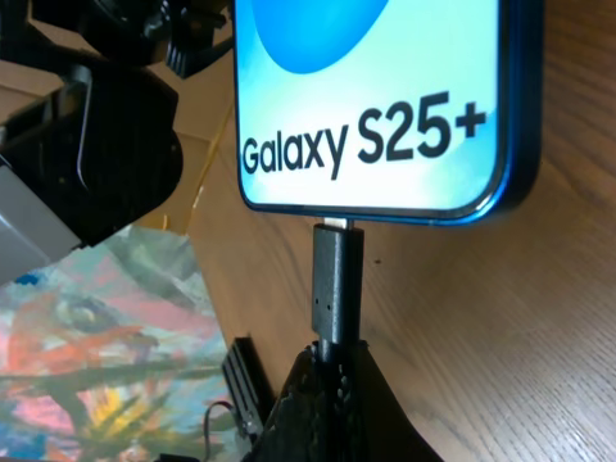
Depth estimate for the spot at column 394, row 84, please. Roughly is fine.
Looks like 7 cm.
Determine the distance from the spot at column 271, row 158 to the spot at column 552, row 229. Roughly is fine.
Straight line: 24 cm.
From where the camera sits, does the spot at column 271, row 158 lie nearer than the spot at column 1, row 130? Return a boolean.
True
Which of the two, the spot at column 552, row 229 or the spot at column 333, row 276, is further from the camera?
It's the spot at column 552, row 229.
